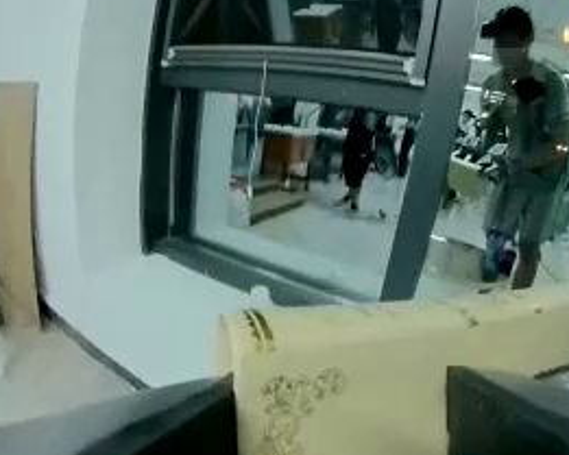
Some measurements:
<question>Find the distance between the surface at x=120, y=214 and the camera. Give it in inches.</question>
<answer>42.8</answer>
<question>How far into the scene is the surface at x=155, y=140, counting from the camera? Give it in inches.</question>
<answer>43.3</answer>
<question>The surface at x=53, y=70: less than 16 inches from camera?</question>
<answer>no</answer>
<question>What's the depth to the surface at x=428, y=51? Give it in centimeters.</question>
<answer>59.7</answer>
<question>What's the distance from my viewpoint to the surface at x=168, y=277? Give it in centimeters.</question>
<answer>112.0</answer>
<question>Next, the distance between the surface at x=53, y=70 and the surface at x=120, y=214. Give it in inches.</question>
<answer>20.1</answer>
